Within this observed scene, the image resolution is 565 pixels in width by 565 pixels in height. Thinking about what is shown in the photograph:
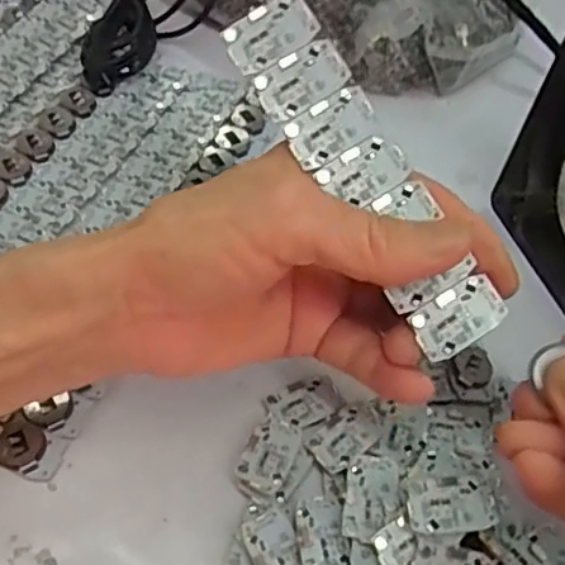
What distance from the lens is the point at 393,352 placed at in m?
0.229

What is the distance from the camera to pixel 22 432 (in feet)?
0.863

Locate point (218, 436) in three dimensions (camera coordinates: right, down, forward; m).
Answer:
(-0.024, 0.059, 0.275)

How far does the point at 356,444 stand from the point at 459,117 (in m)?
0.219

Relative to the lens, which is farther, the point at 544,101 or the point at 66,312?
the point at 544,101

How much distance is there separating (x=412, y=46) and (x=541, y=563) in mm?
268

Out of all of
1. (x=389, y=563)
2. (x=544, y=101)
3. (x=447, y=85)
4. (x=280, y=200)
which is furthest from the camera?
(x=447, y=85)

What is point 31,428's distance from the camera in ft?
0.869

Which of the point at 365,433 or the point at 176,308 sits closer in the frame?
the point at 176,308

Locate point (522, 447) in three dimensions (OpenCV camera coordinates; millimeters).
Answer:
(69, 48, 208)

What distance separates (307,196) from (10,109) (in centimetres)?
21.8

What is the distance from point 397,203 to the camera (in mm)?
232

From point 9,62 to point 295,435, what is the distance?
247 millimetres

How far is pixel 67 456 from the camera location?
26.3cm

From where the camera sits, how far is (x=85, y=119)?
366 mm

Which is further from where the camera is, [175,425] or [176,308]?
[175,425]

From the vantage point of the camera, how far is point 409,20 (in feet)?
1.236

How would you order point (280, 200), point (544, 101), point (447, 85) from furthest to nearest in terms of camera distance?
point (447, 85)
point (544, 101)
point (280, 200)

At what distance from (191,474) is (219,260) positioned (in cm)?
9.5

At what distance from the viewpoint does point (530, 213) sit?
1.110ft

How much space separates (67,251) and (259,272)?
5.8 centimetres

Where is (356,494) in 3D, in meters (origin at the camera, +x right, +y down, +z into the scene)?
(0.025, 0.073, 0.248)

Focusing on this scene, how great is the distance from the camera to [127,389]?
11.14 inches
